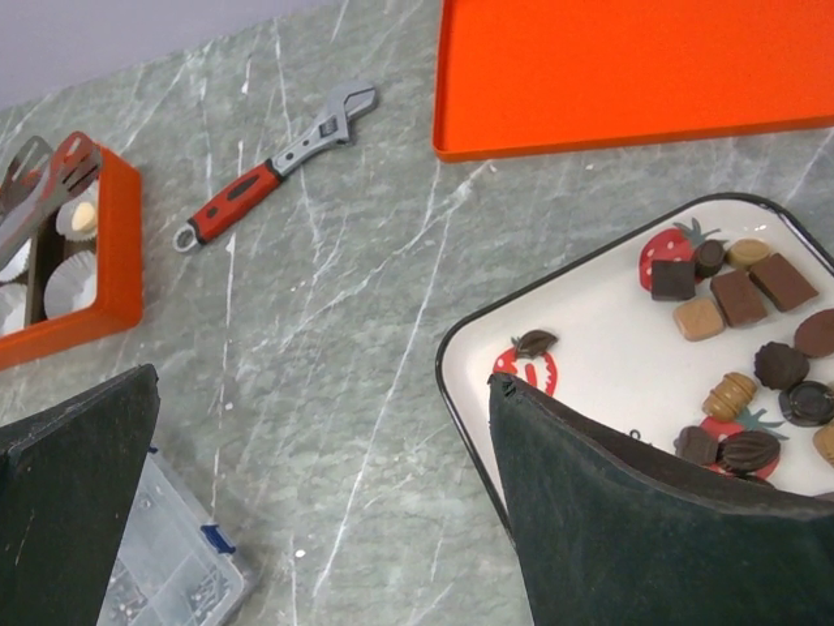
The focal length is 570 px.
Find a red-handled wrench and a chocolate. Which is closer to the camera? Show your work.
Red-handled wrench: at (351, 101), depth ≈ 55.9 cm
Chocolate: at (779, 361), depth ≈ 34.9 cm
Comparison: 34.9 < 55.9
Closer to the camera: chocolate
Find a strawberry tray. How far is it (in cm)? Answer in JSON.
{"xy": [623, 371], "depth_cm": 39.9}
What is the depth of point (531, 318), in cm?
43.2
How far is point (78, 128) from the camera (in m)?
0.73
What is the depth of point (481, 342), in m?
0.44
